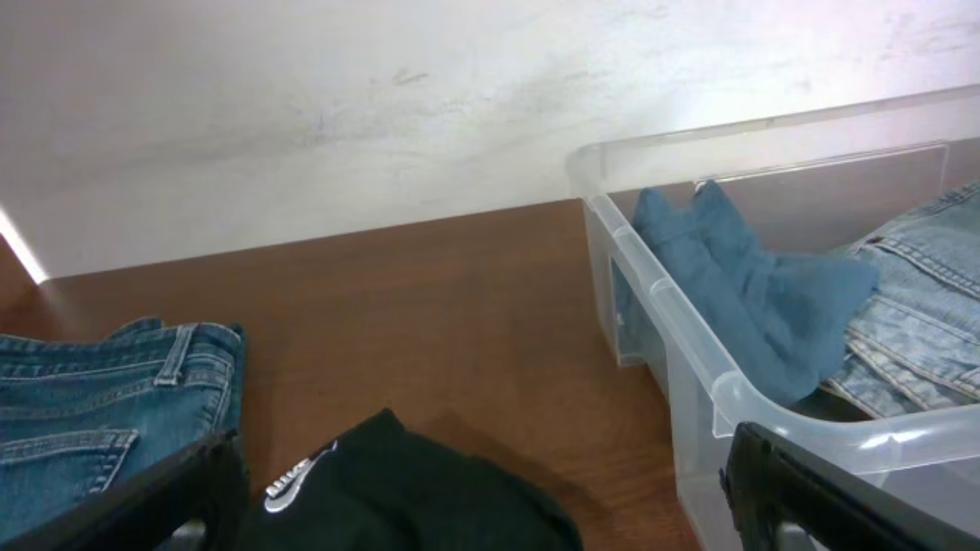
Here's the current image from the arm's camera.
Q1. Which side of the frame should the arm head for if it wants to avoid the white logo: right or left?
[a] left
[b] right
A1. b

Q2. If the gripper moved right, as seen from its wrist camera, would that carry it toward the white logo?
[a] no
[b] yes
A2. a

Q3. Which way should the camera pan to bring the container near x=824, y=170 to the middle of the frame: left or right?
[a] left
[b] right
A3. b

